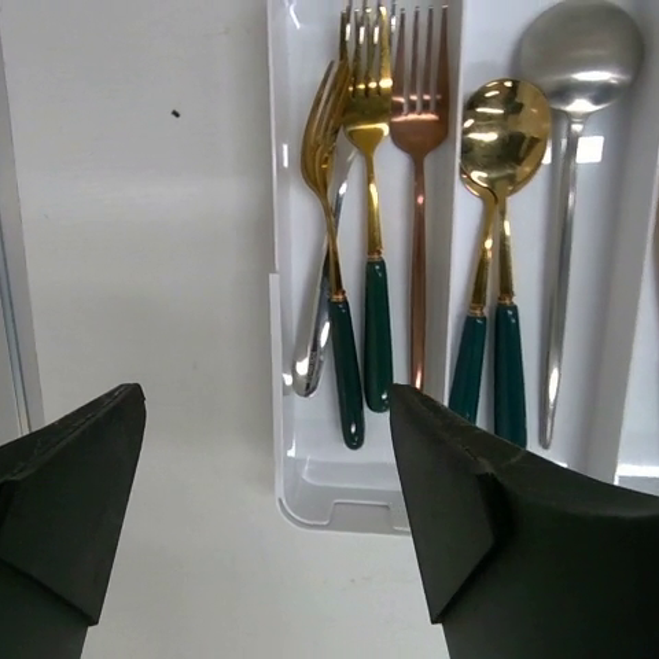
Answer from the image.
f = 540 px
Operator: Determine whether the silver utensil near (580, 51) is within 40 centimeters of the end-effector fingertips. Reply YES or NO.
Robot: YES
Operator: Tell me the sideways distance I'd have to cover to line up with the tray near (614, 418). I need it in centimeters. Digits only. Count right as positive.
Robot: 17.1
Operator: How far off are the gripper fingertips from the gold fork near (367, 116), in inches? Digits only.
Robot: 6.5
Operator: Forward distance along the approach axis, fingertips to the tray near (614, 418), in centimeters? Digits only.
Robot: 5.4
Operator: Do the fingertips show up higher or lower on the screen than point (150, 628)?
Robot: higher
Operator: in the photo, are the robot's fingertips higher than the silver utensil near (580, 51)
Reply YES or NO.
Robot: NO
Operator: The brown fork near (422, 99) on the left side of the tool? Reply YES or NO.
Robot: NO
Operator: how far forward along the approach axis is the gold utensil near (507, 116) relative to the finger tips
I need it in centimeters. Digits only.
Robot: 14.3
